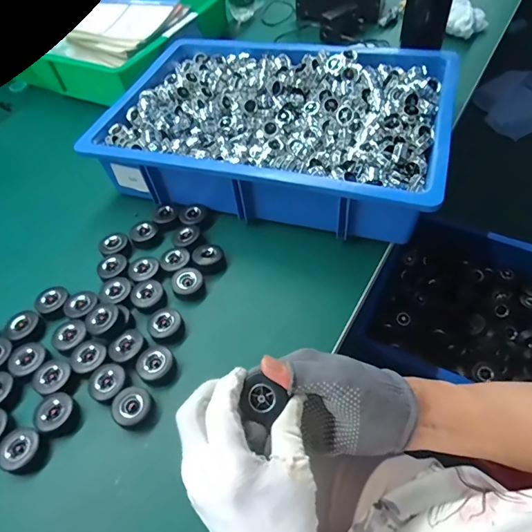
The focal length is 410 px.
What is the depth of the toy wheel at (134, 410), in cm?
39.3
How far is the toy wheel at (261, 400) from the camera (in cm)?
31.3
